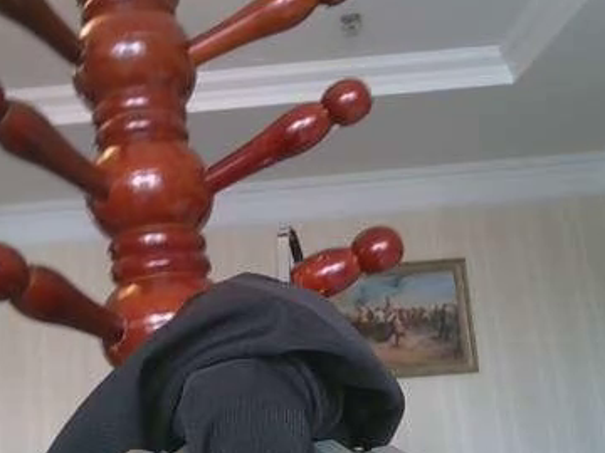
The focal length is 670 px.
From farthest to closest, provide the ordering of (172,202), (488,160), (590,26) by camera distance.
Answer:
1. (488,160)
2. (590,26)
3. (172,202)

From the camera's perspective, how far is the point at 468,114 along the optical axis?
10.376ft

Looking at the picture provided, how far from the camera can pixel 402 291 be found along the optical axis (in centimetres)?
361.2

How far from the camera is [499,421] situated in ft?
11.477

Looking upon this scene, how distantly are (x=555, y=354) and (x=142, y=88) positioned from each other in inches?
141.44

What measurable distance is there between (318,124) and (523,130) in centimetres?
323.4

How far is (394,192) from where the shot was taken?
3.772m

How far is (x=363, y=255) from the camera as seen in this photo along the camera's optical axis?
40.4 centimetres

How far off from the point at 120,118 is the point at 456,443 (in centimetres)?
336.8

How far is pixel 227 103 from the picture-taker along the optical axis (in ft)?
8.844

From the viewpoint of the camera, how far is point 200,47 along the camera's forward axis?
45.2 cm

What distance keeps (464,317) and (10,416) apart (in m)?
2.438

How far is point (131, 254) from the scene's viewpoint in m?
0.405

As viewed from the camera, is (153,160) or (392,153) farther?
(392,153)

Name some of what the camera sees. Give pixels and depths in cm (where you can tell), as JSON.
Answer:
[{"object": "red-brown coat stand", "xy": [135, 124], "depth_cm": 42.0}, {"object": "black jacket", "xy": [261, 378]}, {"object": "knobbed pegs", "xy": [353, 250]}]

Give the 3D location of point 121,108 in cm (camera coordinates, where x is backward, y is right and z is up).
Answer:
(-42.2, -11.6, 7.6)

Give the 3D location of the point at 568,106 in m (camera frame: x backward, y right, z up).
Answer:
(-3.254, 1.199, 0.539)

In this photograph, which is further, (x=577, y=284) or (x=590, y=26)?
(x=577, y=284)
